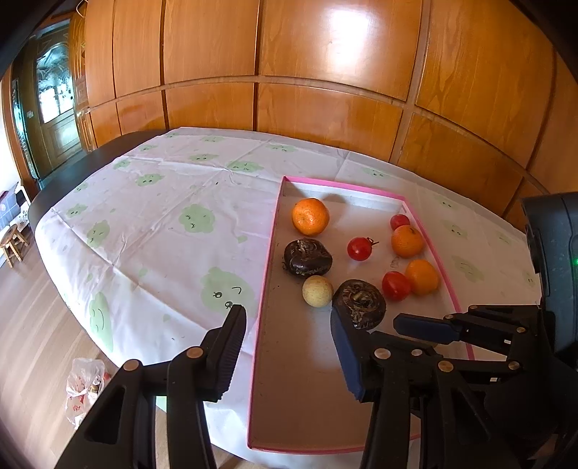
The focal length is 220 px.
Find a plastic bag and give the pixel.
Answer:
(85, 386)

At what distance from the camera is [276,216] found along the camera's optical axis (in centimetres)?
23.6

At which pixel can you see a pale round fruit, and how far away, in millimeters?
(317, 290), 178 millimeters

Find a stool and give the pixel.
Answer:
[13, 244]

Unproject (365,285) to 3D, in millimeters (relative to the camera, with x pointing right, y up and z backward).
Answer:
(67, -30, -181)

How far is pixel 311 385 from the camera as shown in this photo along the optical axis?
0.142 metres

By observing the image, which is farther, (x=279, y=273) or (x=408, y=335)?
(x=279, y=273)

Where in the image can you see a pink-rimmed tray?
[273, 254]

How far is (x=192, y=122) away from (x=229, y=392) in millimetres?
755

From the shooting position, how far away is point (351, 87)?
394 mm

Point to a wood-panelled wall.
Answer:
(325, 90)

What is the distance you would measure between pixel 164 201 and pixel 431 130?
0.571 m

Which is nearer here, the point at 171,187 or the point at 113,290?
the point at 113,290

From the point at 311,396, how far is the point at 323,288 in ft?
0.288

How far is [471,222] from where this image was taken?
34.4 centimetres

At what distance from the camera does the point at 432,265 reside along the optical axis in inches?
8.56

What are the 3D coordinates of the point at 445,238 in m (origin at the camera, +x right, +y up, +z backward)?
(0.255, 0.021, -0.292)

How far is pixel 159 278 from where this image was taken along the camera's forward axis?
0.198 m

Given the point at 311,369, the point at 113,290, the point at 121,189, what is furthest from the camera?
the point at 121,189

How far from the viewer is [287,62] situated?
394mm

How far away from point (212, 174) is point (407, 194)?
14.07 inches

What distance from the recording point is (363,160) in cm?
45.0
